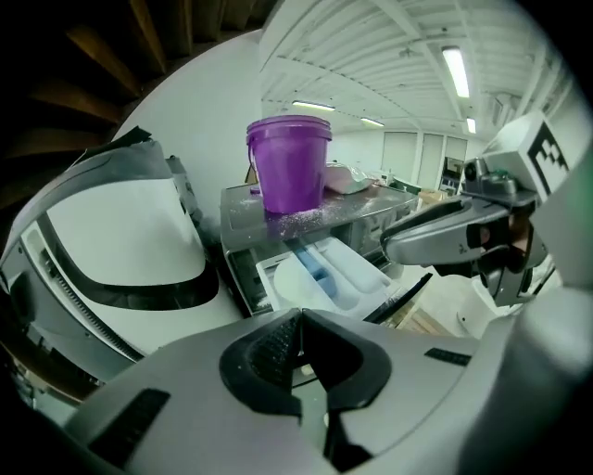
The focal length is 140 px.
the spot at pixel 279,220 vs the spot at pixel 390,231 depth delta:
108 millimetres.
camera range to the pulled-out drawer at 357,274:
203 millimetres.
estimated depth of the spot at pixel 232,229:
217 millimetres.
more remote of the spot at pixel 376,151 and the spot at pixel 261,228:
The spot at pixel 376,151.
